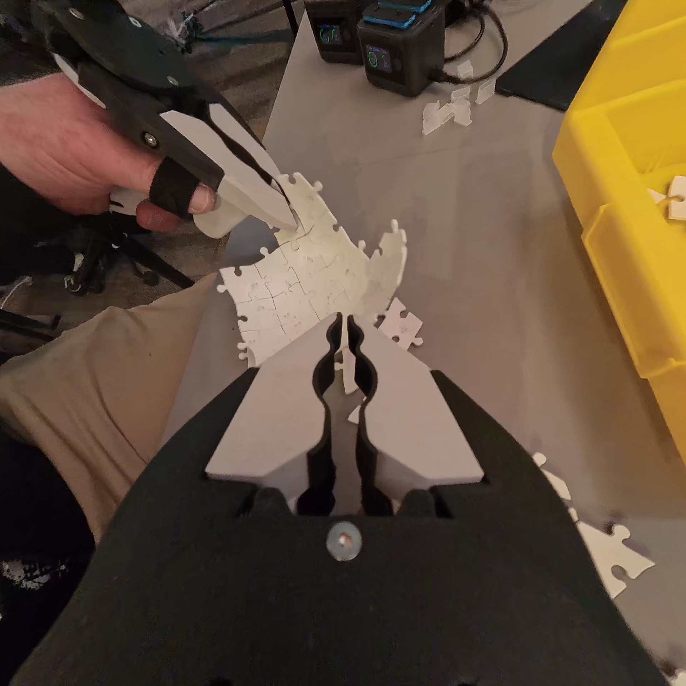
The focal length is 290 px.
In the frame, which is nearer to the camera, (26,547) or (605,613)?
(605,613)

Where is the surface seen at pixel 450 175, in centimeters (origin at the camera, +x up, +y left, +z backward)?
(13.4, -8.6, -23.0)

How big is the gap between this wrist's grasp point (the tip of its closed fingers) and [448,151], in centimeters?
18.9

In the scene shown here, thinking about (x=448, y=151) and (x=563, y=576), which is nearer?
(x=563, y=576)

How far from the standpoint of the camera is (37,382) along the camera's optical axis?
29.1 cm

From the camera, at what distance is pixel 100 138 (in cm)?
16.2

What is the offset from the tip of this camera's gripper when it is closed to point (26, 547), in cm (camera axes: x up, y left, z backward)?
(-15.2, 21.3, -4.1)

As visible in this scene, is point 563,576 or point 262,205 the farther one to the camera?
point 262,205

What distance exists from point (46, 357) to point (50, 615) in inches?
9.34

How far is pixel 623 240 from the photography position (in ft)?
0.420

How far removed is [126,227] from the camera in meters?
0.612

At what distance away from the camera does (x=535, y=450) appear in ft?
0.499

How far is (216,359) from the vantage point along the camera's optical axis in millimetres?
239

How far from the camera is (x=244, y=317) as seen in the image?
0.234 meters

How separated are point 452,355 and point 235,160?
18.3 centimetres

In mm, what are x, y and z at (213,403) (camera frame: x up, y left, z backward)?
(-17, 37, -81)

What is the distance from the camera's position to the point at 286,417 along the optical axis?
3.06 inches

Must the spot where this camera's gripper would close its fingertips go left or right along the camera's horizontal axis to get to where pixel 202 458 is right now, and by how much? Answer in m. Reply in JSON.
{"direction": "left", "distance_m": 0.033}

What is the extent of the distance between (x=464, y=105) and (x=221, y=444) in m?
0.334

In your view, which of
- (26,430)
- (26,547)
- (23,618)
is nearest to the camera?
(23,618)

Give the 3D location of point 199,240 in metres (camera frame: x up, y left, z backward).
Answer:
(0.500, 0.698, -1.405)

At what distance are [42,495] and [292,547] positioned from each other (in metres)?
0.301

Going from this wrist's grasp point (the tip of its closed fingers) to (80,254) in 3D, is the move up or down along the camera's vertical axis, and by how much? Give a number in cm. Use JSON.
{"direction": "up", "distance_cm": 43.4}

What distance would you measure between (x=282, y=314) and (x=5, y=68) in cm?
130.8

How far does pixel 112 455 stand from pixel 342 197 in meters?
0.333

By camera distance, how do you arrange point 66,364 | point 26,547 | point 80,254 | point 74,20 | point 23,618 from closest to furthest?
point 74,20, point 23,618, point 26,547, point 66,364, point 80,254

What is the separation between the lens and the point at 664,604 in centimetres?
12.0
